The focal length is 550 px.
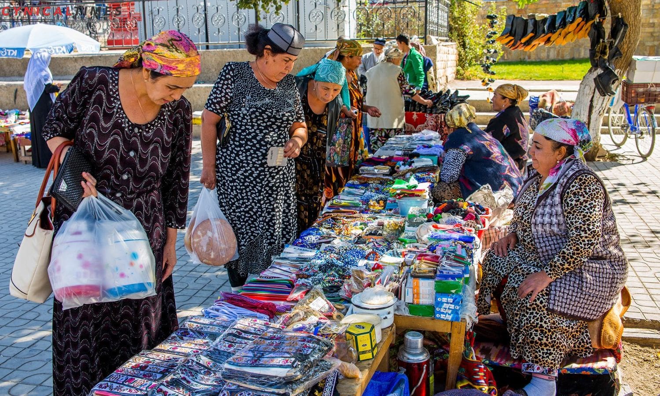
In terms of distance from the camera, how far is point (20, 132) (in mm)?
10023

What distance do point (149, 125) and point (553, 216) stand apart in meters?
2.18

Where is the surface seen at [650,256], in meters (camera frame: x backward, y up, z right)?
(-5.31, -0.56, 3.07)

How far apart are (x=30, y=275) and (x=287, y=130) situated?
1.80 meters

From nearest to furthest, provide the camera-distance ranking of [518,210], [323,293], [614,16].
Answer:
1. [323,293]
2. [518,210]
3. [614,16]

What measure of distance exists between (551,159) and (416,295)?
4.05 feet

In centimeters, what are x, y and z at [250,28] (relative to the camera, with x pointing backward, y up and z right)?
(-351, 107, -50)

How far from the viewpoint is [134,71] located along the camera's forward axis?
90.4 inches

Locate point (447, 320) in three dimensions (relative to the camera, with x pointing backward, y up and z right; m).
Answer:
(-2.58, -0.57, 0.55)

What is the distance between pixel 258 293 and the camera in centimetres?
275

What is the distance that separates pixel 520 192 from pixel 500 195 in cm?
109

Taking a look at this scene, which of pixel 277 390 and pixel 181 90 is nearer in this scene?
pixel 277 390

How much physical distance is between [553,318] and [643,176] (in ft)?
21.7

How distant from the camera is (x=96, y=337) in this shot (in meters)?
2.38

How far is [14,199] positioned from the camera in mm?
7711

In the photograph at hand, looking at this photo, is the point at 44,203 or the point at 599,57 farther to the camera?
the point at 599,57

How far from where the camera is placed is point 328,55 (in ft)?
18.4

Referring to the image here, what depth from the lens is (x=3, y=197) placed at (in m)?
7.88

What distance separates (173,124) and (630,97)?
8976 millimetres

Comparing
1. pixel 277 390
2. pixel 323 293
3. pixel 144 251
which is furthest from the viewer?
pixel 323 293

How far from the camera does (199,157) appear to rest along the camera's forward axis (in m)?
10.3

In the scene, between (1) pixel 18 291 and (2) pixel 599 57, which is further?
(2) pixel 599 57

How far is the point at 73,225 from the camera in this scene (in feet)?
6.94
